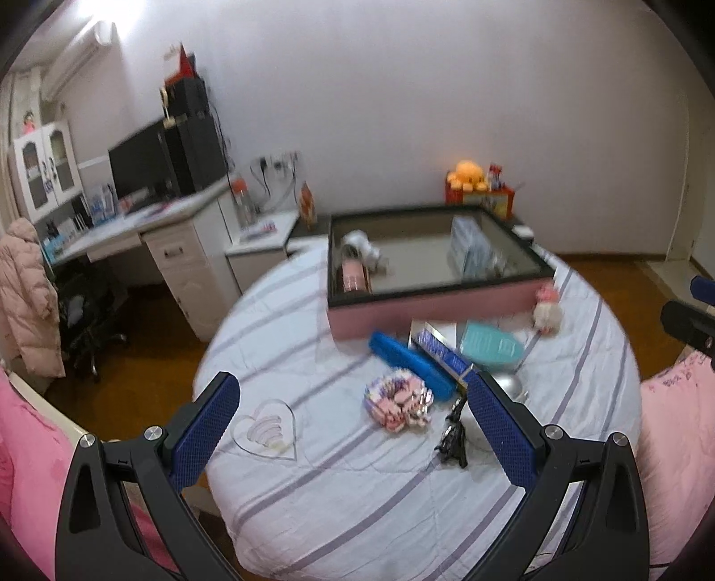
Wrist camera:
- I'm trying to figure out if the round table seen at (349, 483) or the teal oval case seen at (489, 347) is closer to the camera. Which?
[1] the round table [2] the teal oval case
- 1
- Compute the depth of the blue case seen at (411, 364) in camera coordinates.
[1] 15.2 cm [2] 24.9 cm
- 2
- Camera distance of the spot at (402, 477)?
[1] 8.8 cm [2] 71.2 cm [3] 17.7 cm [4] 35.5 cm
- 3
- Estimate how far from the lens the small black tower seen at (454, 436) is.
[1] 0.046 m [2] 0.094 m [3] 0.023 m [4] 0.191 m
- 4
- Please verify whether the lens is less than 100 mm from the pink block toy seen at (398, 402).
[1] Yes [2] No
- 2
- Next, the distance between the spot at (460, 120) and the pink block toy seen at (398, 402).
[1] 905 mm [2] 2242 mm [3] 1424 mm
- 3
